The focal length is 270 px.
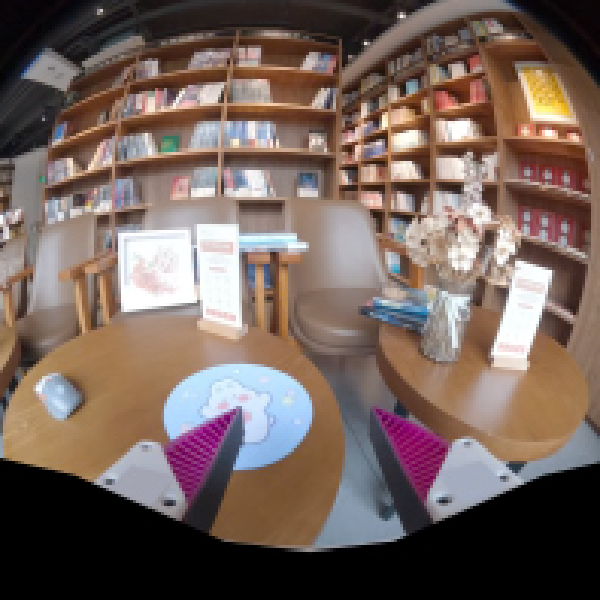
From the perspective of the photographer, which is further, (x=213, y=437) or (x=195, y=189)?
(x=195, y=189)

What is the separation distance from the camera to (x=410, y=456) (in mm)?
93

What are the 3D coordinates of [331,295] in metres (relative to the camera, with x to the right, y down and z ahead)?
(0.128, -0.019, 1.064)

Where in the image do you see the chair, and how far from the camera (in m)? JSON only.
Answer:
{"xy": [340, 277], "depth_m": 1.182}

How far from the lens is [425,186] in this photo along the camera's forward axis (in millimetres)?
2415

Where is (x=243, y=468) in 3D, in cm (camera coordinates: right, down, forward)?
(-6.1, 17.5, 23.4)

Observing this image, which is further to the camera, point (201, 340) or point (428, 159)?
point (428, 159)

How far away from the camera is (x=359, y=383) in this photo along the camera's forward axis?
52.75 inches

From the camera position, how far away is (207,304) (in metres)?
0.517

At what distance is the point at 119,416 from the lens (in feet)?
0.880

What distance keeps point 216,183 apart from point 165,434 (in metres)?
1.832

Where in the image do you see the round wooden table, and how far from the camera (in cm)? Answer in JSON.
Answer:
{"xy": [107, 383], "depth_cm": 32.5}

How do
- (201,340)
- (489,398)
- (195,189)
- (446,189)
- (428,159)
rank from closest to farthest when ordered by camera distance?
(489,398), (201,340), (195,189), (446,189), (428,159)

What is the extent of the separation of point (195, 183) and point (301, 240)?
3.626 feet

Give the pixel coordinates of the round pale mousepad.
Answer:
(237, 404)

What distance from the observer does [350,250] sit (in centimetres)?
119.6

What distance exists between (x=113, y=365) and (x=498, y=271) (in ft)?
2.159

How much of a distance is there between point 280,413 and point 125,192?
2031 mm

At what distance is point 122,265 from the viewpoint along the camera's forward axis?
0.774 meters

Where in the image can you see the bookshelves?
(228, 119)

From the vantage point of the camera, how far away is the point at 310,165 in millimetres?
2051
